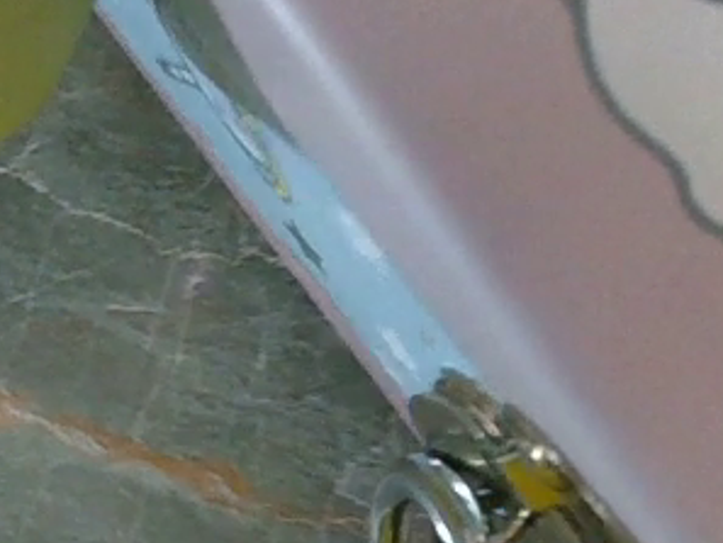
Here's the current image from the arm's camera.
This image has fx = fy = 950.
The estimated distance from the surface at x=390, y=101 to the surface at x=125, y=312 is nine centimetres.
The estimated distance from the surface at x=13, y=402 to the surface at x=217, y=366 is three centimetres.
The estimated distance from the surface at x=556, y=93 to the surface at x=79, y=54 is ten centimetres.
